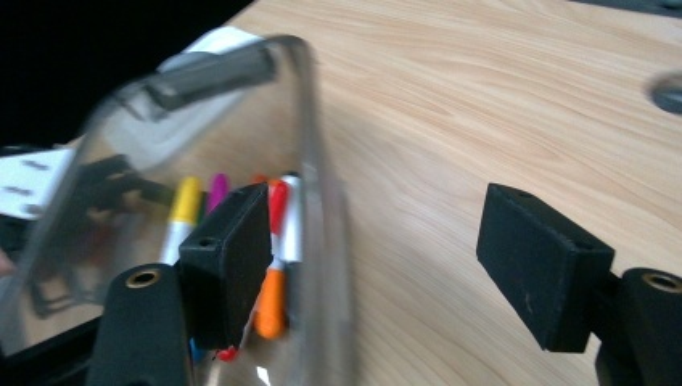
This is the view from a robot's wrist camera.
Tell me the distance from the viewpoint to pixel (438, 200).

roughly 27.5 centimetres

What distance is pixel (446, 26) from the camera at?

roughly 39.1 centimetres

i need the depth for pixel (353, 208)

roughly 29.3 centimetres

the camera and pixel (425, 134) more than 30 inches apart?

no

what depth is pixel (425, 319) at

roughly 23.1 centimetres

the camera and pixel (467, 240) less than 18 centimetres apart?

no

